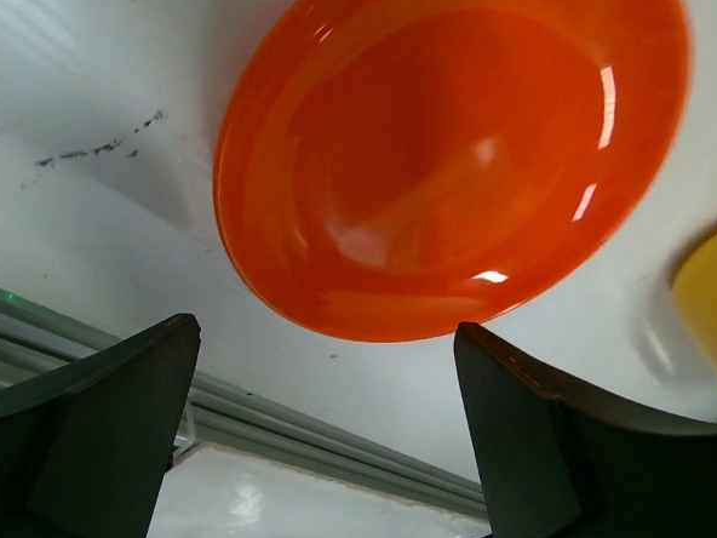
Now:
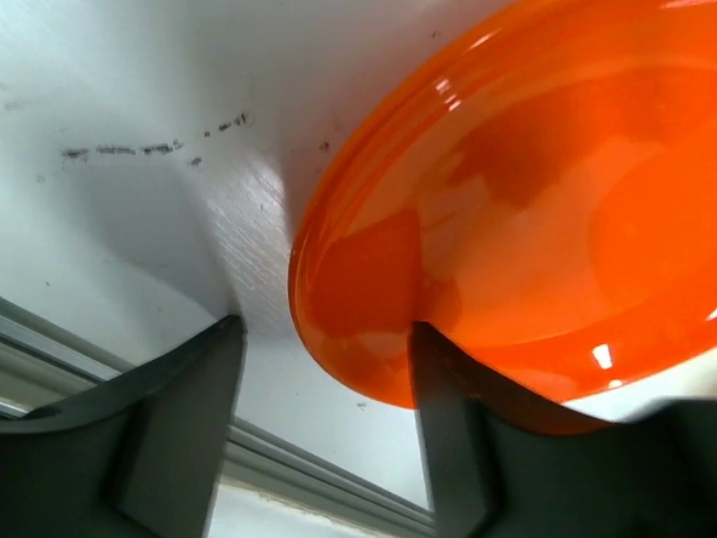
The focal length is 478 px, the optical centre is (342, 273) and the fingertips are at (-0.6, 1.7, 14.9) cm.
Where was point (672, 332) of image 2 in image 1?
[555, 241]
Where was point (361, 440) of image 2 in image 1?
[348, 394]
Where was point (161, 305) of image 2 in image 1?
[137, 282]
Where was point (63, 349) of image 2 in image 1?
[46, 334]
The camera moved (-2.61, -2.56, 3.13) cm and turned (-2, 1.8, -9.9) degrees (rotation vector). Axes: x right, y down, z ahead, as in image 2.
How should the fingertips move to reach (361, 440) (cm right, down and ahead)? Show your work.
Match in image 1: (348, 394)
Lens distortion: small
With the camera's turn undone = (348, 394) rotated by (2, -1.8, 9.9) degrees = (314, 375)
Shift in y = 375 - 440 = -65 px
Pixels from centre = 375 - 273 = 102 px
Depth = (focal length × move down - pixels from centre × move ahead) / shift = (478 × (-2.56) - 102 × 3.13) / (-65) = (-1223.68 - 319.26) / (-65) = -1542.94 / (-65) = 23.7 cm
Right of the camera = (x - centre x) × depth / focal length = (361 - 342) × 23.7 / 478 = 0.9 cm
Down from the camera = (y - centre y) × depth / focal length = (440 - 273) × 23.7 / 478 = 8.3 cm
Offset = (right, down, depth) - fingertips = (0.9, 8.3, 23.7) - (-0.6, 1.7, 14.9) = (1.5, 6.6, 8.8) cm
If I closed now, would that point be between the fingertips? no
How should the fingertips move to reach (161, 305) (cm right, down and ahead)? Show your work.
Match in image 1: (137, 282)
Lens distortion: small
With the camera's turn undone = (137, 282) rotated by (2, -1.8, 9.9) degrees = (122, 228)
Shift in y = 228 - 305 = -77 px
Pixels from centre = 228 - 273 = -45 px
Depth = (focal length × move down - pixels from centre × move ahead) / shift = (478 × (-2.56) - (-45) × 3.13) / (-77) = (-1223.68 - (-140.85)) / (-77) = -1082.83 / (-77) = 14.1 cm
Right of the camera = (x - centre x) × depth / focal length = (161 - 342) × 14.1 / 478 = -5.3 cm
Down from the camera = (y - centre y) × depth / focal length = (305 - 273) × 14.1 / 478 = 0.9 cm
Offset = (right, down, depth) - fingertips = (-5.3, 0.9, 14.1) - (-0.6, 1.7, 14.9) = (-4.7, -0.8, -0.8) cm
If I closed now, would that point be between the fingertips? maybe
